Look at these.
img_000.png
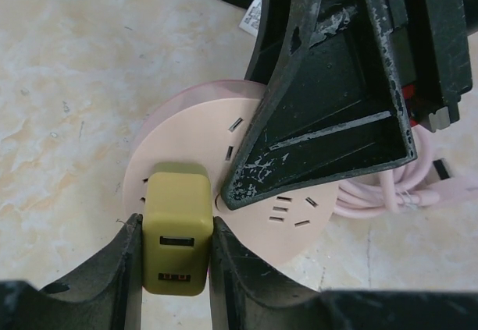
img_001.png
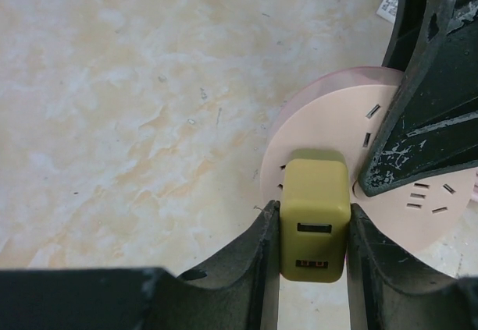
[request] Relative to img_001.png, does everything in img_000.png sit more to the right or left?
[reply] left
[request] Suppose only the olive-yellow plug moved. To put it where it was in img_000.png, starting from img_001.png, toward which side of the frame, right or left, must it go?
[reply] left
